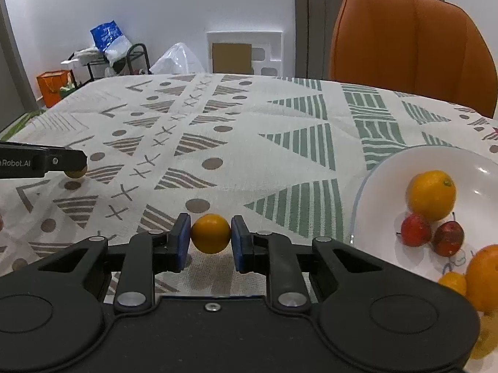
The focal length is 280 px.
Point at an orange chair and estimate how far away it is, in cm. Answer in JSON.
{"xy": [414, 44], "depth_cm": 47.7}
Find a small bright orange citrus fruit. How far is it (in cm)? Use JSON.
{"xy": [210, 232], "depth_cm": 12.5}
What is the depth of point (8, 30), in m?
1.80
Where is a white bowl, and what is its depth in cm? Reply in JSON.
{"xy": [385, 177], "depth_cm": 16.3}
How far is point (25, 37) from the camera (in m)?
2.02
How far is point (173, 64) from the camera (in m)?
1.52
